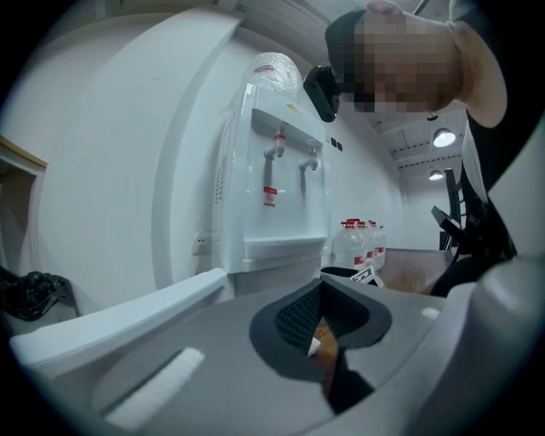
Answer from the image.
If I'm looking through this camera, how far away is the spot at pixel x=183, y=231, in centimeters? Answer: 50.3 cm from the camera.
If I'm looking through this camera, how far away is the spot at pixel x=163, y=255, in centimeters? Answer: 38.5 cm from the camera.
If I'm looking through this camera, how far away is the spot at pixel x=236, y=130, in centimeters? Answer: 23.0 cm from the camera.
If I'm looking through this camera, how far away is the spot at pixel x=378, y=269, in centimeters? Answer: 106.8 cm from the camera.
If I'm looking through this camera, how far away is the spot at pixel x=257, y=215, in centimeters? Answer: 27.2 cm from the camera.
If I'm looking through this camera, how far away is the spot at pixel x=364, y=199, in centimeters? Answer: 147.2 cm from the camera.
